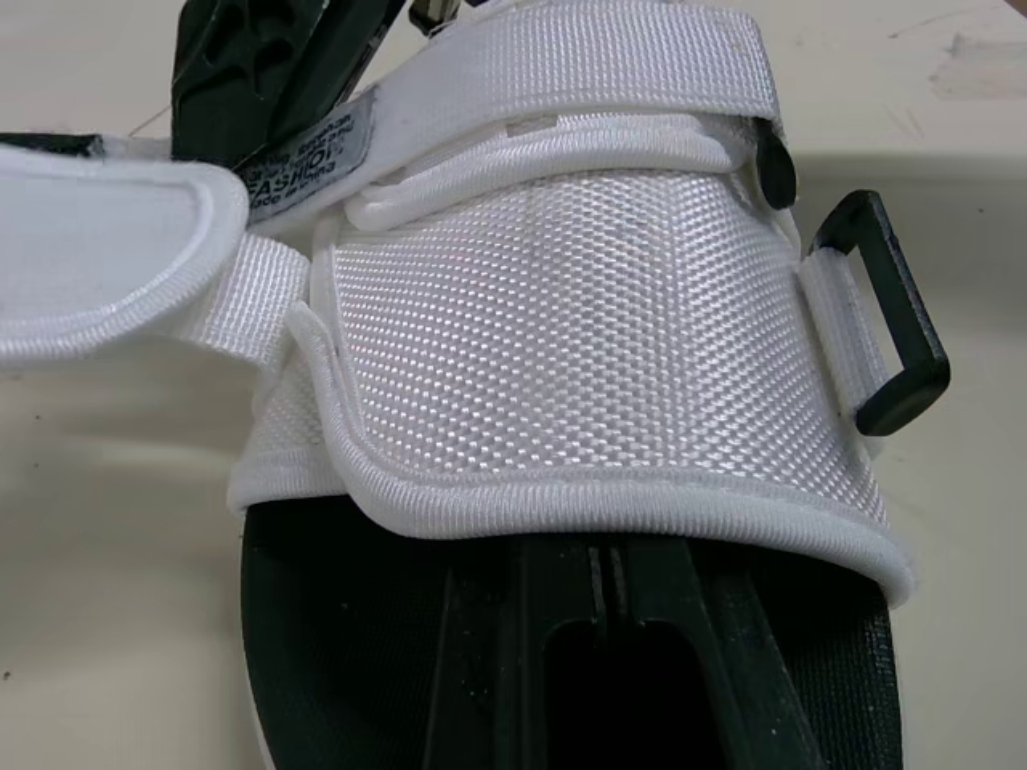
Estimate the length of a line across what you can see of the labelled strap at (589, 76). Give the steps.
Real size ≈ 7.7 cm
Edges: (303, 134), (761, 42)
Size in pixels = sqrt((761 - 303)^2 + (134 - 42)^2) = 467 px
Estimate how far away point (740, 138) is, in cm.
8.9
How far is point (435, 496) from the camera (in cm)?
7.0
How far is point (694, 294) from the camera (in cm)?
8.1
